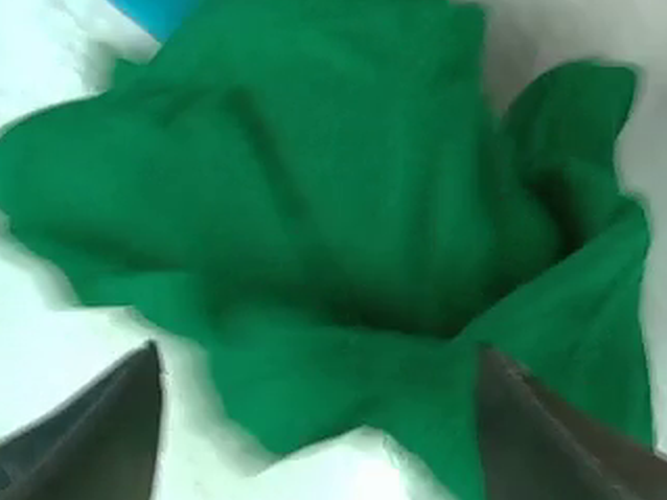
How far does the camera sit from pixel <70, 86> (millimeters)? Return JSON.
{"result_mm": 543}
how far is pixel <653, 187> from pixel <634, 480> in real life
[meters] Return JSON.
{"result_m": 0.310}
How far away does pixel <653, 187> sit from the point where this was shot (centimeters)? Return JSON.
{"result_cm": 37.0}
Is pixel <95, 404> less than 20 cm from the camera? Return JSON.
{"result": true}
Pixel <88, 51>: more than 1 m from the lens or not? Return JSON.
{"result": false}
